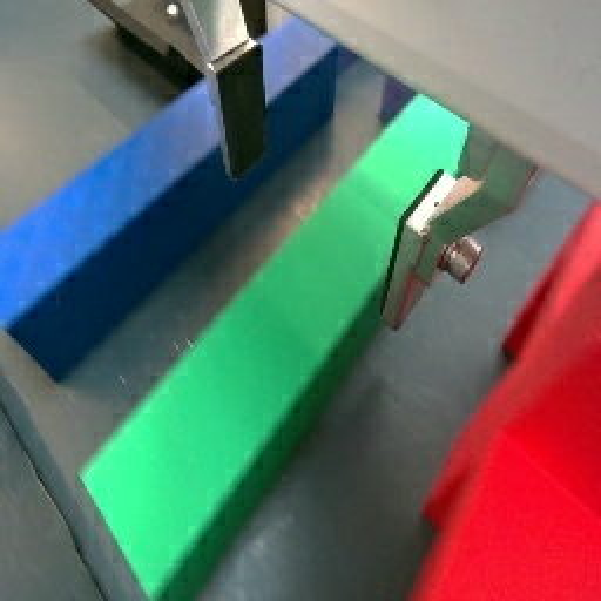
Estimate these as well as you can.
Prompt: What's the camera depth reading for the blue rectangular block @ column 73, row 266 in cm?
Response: 14.6 cm

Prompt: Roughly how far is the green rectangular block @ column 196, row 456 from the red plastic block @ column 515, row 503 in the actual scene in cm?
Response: 8.6 cm

